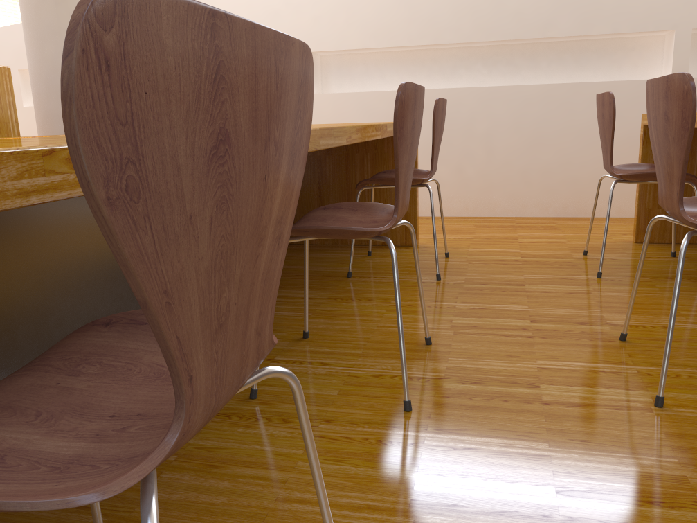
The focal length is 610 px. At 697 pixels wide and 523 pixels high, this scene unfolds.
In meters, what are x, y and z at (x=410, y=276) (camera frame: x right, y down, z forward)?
(0.25, 0.06, 2.48)

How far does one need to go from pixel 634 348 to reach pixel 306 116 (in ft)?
4.47

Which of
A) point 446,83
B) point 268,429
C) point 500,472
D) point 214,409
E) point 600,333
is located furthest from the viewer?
point 446,83

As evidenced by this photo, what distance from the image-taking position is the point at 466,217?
12.7ft

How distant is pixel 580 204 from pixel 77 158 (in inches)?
148

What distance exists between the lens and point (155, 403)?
1.89 feet

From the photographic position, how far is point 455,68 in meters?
3.93

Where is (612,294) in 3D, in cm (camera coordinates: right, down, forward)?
(92, 11, 214)

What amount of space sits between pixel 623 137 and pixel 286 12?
2.19m

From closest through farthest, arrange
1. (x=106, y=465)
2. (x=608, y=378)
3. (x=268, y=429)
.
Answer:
1. (x=106, y=465)
2. (x=268, y=429)
3. (x=608, y=378)

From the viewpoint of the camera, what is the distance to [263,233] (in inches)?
20.3

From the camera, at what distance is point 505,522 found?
958 mm

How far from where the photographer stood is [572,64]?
3763 millimetres

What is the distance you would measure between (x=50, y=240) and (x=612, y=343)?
152 centimetres

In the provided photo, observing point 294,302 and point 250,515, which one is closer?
point 250,515

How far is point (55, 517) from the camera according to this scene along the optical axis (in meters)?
1.01

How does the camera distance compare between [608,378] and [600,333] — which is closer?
[608,378]

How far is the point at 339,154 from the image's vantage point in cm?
303

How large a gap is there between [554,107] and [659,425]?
2.77m

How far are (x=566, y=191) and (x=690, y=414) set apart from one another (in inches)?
104

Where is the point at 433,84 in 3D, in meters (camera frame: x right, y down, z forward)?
(0.55, -1.15, 3.98)

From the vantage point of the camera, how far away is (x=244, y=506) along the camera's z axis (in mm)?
1020

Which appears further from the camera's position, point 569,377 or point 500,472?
point 569,377
